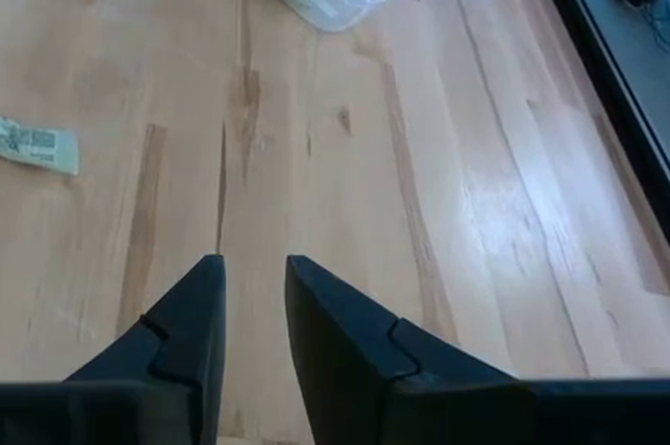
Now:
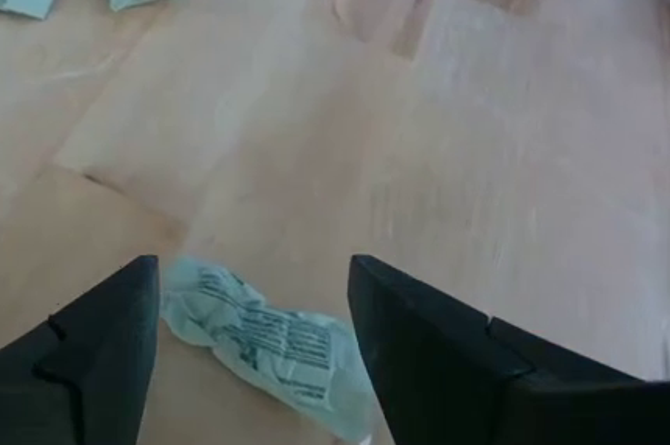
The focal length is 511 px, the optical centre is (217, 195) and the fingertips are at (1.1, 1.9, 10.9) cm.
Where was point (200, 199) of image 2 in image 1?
out of view
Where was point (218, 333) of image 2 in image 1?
out of view
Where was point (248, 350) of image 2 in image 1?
[13, 144]
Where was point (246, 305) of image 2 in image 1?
[9, 127]
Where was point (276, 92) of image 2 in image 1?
[14, 30]
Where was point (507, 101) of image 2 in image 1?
[150, 23]
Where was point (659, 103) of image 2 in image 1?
[232, 15]
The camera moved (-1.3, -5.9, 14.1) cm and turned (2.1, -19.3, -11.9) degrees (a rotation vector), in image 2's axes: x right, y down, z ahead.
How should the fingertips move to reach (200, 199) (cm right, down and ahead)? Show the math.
In image 1: out of view, so can't triangulate
Depth by eye ≈ 14.0 cm
Right of the camera = (x − centre x) × depth ÷ focal length = (200 − 217) × 14.0 ÷ 511 = -0.5 cm
Down from the camera = (y − centre y) × depth ÷ focal length = (199 − 195) × 14.0 ÷ 511 = 0.1 cm
From the fingertips = (right, down, depth) − fingertips = (-0.5, 0.1, 14.0) − (1.1, 1.9, 10.9) = (-1.6, -1.8, 3.1) cm
Between the fingers? no
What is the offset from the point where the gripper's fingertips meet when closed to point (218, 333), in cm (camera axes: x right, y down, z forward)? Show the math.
In image 1: out of view, so can't triangulate
Depth by eye ≈ 11.5 cm
Right of the camera = (x − centre x) × depth ÷ focal length = (218 − 217) × 11.5 ÷ 511 = 0.0 cm
Down from the camera = (y − centre y) × depth ÷ focal length = (333 − 195) × 11.5 ÷ 511 = 3.1 cm
From the fingertips = (right, down, depth) − fingertips = (0.0, 3.1, 11.5) − (1.1, 1.9, 10.9) = (-1.1, 1.2, 0.6) cm
Between the fingers? maybe
